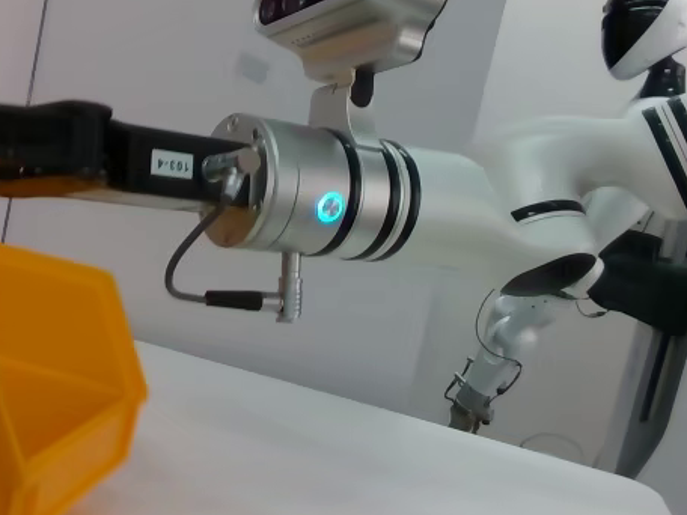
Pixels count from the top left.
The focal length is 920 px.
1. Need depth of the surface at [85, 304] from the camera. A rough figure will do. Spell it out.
Forty-eight centimetres
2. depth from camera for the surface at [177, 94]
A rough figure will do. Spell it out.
Eighty-one centimetres
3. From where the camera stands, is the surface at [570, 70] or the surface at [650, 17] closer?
The surface at [650, 17]
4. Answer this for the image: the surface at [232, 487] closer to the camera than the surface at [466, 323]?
Yes
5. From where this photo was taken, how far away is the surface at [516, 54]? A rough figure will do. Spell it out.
Two hundred thirty-seven centimetres
